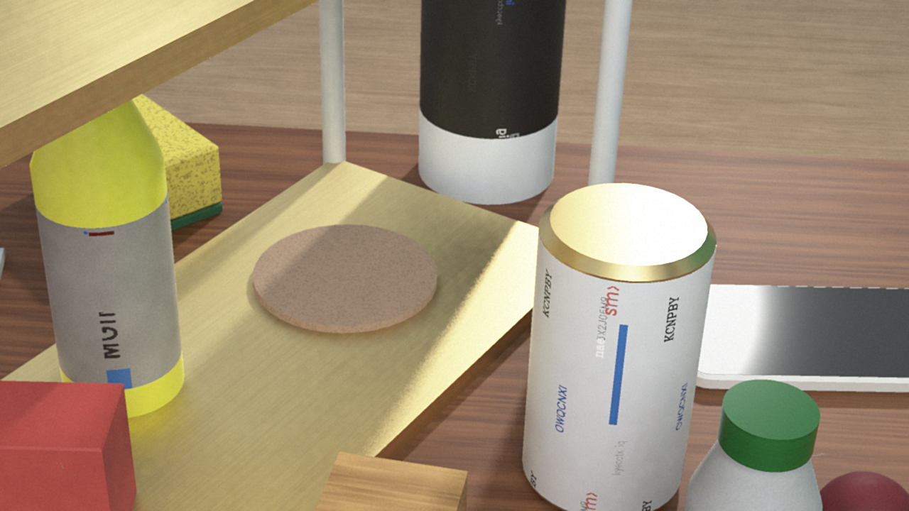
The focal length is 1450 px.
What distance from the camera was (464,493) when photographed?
527mm

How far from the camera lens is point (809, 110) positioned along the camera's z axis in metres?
2.528

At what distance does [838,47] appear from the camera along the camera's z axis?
9.040 feet

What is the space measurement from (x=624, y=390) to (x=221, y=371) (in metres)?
0.192

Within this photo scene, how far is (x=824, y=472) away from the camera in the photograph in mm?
608

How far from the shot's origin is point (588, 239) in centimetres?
52.7

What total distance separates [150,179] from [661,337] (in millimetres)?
204

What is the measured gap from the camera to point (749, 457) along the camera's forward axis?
446 millimetres

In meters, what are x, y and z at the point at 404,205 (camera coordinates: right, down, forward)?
(-0.026, -0.026, 0.761)

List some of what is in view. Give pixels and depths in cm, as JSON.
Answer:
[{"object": "can", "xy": [615, 346], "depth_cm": 52.9}]

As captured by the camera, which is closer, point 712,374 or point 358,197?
point 712,374

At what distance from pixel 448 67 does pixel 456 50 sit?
0.012 m

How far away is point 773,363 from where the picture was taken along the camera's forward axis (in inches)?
25.90

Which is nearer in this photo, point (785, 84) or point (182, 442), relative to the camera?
point (182, 442)

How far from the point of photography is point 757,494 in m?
0.450

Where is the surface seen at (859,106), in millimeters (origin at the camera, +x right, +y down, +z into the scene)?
(710, -262, 2547)

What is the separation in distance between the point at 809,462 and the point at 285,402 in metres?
0.246

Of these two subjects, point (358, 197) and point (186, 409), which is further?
point (358, 197)
